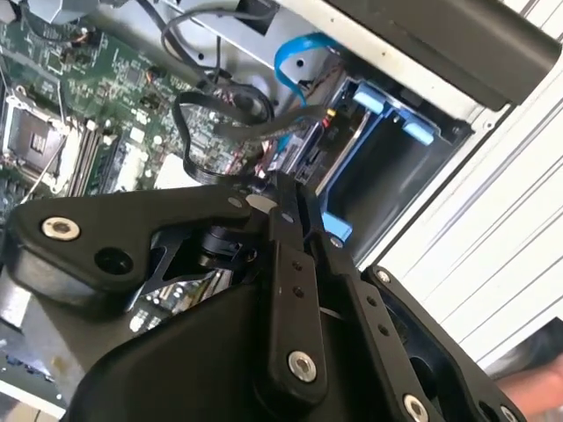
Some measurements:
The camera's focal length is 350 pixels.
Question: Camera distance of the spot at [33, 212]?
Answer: 7 centimeters.

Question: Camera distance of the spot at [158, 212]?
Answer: 9 centimeters.

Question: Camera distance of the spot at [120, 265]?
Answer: 7 centimeters.

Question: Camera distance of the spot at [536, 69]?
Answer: 15 centimeters.

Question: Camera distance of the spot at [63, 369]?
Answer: 6 centimeters.

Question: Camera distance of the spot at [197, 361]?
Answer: 6 centimeters.

